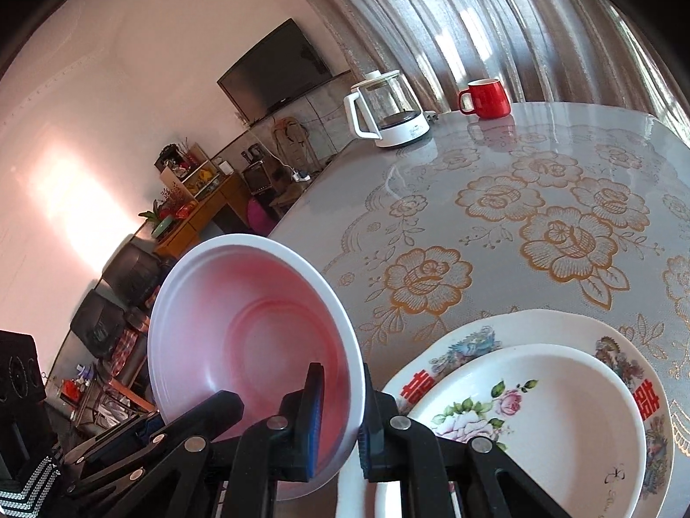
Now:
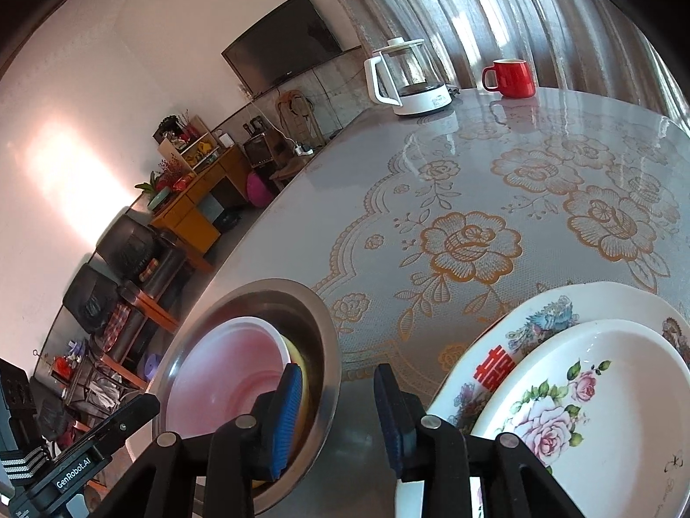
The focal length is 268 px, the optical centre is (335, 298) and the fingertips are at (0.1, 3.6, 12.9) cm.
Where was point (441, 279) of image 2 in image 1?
[397, 312]
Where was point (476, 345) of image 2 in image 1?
[404, 370]
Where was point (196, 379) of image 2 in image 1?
[195, 396]
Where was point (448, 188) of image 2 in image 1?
[414, 224]
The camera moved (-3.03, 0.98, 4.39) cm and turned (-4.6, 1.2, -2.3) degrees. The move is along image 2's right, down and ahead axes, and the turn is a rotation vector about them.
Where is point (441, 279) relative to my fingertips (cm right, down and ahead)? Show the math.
Same point in image 1: (397, 312)
Lens distortion: too large to triangulate
Depth ≈ 19.5 cm
Right of the camera ≈ 8.1 cm
Down from the camera ≈ -1.5 cm
Offset = (right, down, depth) - fingertips = (8.1, -1.5, 19.5) - (0.1, 3.6, 12.9) = (8.0, -5.1, 6.6) cm
Between the fingers? no
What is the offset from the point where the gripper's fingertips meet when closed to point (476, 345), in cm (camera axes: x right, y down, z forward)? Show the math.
Same point in image 1: (404, 370)
Lens distortion: too large to triangulate
Depth ≈ 11.1 cm
Right of the camera ≈ 6.6 cm
Down from the camera ≈ 2.2 cm
Offset = (right, down, depth) - fingertips = (6.6, 2.2, 11.1) - (0.1, 3.6, 12.9) = (6.5, -1.4, -1.8) cm
Between the fingers? no
